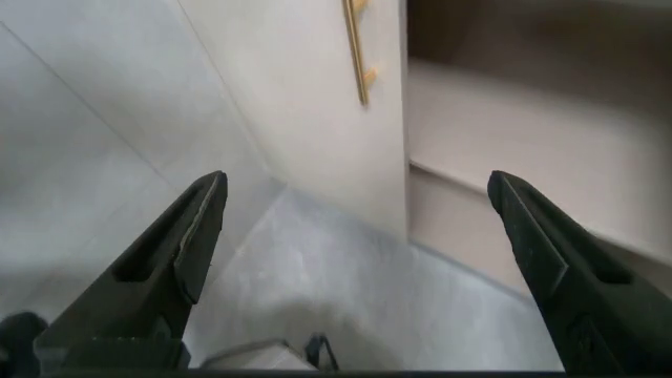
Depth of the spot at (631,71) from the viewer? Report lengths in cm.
~56.1 cm

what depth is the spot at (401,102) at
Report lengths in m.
~0.432 m

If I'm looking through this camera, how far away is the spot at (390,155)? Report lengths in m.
~0.549 m

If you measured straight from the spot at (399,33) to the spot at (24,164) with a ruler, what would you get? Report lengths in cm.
~56.6 cm

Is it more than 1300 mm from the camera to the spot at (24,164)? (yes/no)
no

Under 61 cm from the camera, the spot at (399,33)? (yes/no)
yes

